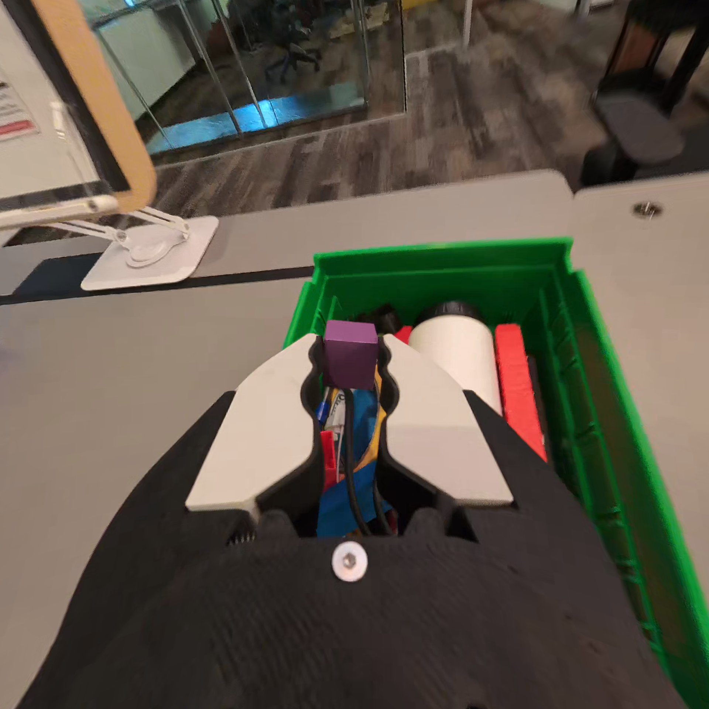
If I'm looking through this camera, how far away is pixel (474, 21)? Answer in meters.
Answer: ~3.06 m
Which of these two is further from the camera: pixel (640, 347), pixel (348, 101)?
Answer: Pixel (348, 101)
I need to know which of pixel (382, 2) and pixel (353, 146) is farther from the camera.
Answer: Pixel (382, 2)
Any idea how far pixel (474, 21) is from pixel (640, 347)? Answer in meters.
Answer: ~4.50 m
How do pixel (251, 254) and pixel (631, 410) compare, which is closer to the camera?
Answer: Pixel (631, 410)
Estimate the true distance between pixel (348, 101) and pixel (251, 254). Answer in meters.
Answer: ~2.84 m
